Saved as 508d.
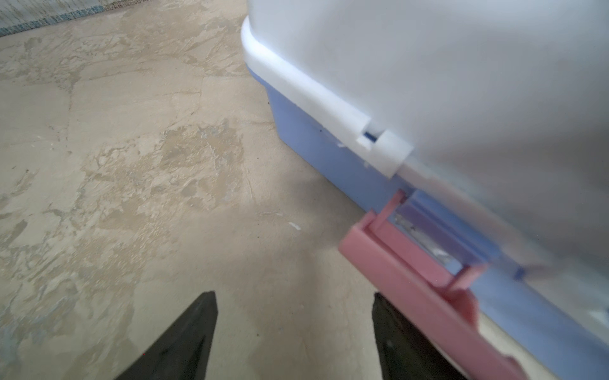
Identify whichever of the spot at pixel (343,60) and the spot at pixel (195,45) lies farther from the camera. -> spot at pixel (195,45)
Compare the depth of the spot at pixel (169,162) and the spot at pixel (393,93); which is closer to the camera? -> spot at pixel (393,93)
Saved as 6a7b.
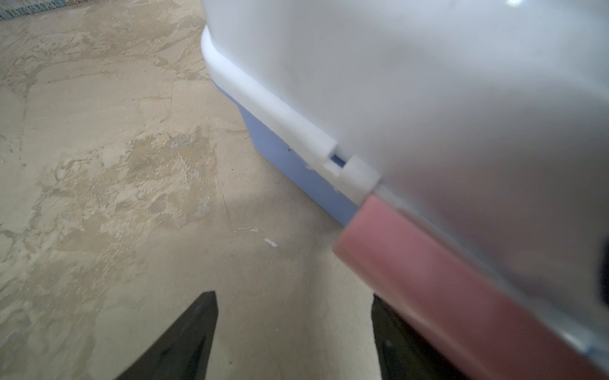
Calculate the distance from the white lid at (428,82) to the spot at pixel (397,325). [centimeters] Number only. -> 7.1
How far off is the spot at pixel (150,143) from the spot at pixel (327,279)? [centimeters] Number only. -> 17.6
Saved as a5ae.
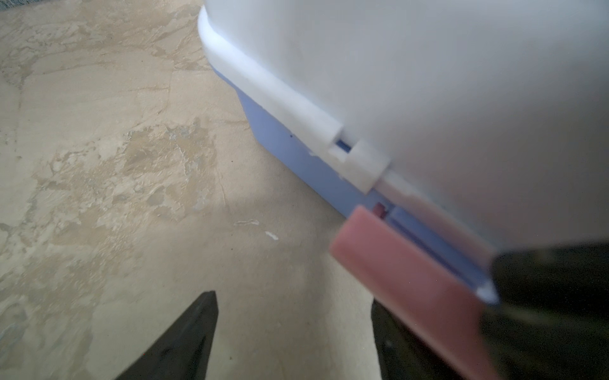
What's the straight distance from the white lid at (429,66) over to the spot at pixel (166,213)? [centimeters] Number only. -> 16.7
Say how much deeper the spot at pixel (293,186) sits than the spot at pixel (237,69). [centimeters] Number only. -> 6.4
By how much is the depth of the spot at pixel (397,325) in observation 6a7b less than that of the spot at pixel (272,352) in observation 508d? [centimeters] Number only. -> 5.4
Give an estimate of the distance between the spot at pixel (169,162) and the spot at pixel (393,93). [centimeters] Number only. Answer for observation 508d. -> 18.0
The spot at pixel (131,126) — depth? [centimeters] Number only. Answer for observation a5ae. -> 18.2
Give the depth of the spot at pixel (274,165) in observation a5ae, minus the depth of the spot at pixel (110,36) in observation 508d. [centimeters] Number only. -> -10.2
